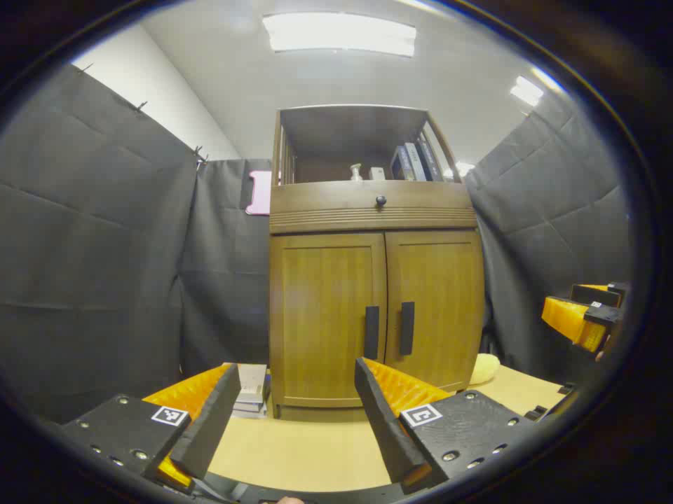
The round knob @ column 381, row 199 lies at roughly 0.534 m from the camera.
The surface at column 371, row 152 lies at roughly 0.986 m from the camera.
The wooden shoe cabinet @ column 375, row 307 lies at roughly 0.487 m from the camera.
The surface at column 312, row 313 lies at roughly 0.496 m from the camera.
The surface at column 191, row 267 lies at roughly 1.057 m from the camera.
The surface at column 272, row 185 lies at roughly 0.561 m from the camera.
